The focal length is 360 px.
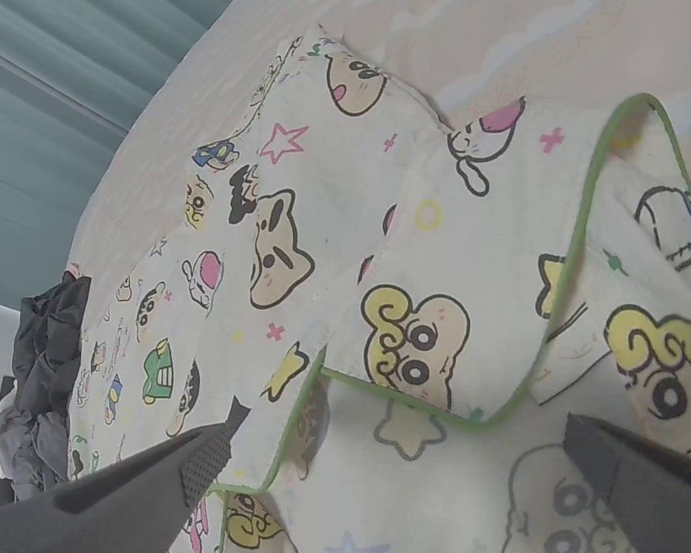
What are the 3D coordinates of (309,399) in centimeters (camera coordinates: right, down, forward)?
(-1.4, 4.6, 13.2)

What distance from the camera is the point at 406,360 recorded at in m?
0.116

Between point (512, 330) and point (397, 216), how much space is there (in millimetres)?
60

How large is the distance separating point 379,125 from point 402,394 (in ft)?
0.347

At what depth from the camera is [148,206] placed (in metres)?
0.463

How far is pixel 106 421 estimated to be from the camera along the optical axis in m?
0.313

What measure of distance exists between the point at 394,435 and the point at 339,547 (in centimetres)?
4.4

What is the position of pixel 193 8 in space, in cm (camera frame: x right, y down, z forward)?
(-62.3, -101.9, 112.3)

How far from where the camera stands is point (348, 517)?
10.6 centimetres

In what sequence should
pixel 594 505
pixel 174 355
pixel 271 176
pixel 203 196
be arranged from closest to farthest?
pixel 594 505
pixel 271 176
pixel 174 355
pixel 203 196

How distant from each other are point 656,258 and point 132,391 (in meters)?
0.342

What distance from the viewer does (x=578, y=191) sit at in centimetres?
8.5

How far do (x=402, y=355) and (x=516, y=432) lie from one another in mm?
44

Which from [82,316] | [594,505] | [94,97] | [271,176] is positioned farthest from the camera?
[94,97]

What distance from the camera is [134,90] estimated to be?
130.0 centimetres

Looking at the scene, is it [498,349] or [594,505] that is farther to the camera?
[498,349]

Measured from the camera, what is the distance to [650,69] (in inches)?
3.42

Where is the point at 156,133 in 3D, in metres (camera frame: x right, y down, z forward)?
(-0.413, -0.296, 0.689)

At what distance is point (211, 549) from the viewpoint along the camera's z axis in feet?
0.473

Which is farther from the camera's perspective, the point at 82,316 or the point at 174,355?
the point at 82,316

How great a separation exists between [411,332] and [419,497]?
2.05 inches

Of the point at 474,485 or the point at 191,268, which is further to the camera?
the point at 191,268

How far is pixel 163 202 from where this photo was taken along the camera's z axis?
1.336 ft
